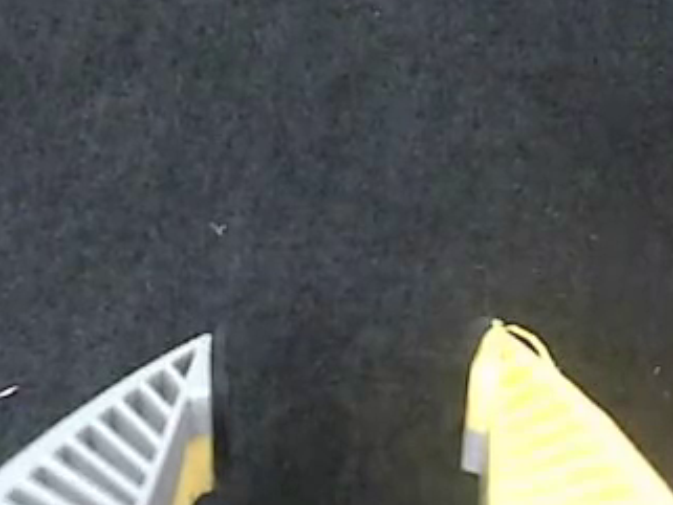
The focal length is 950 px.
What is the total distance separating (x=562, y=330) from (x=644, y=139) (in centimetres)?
3.8

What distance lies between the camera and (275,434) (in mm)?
151

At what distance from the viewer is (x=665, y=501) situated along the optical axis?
100 mm

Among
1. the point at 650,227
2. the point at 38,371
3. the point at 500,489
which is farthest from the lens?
the point at 650,227

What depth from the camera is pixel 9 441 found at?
0.144 metres

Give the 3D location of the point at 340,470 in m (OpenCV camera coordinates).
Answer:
(0.001, 0.034, 0.152)

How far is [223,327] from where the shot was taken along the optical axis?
153 mm

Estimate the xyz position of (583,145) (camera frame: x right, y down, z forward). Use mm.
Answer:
(43, -19, 169)

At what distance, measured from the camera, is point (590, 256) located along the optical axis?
16.5 cm

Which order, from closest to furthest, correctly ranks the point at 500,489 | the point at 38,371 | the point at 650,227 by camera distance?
the point at 500,489 < the point at 38,371 < the point at 650,227

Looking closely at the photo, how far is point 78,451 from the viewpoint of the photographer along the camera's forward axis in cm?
10.3

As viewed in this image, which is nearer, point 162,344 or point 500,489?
point 500,489

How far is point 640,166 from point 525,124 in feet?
0.070

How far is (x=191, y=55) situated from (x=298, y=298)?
4.5 centimetres

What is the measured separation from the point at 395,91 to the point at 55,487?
9.3cm

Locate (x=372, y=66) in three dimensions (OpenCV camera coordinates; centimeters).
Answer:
(0.6, -3.2, 16.5)

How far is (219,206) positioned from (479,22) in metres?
0.057

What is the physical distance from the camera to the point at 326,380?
0.154 m

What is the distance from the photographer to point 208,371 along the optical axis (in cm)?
12.1

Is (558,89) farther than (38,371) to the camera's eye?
Yes

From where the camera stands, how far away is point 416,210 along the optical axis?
0.162 meters

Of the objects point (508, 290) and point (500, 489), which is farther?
point (508, 290)

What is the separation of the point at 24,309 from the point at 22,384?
12mm
